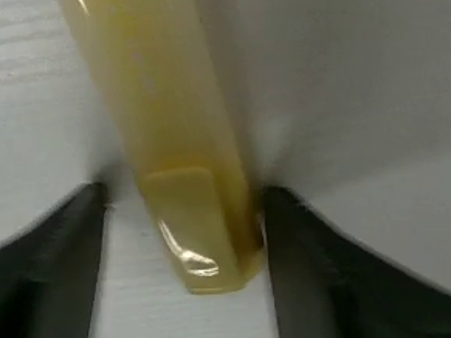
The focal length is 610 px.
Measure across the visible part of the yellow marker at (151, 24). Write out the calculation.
True span ≈ 2.2 cm
Endpoints: (81, 47), (196, 10)
Span in the image = √((196 − 81)² + (47 − 10)²) = 121 px
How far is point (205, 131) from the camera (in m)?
0.12
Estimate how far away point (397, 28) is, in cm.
11.5
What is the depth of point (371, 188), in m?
0.14
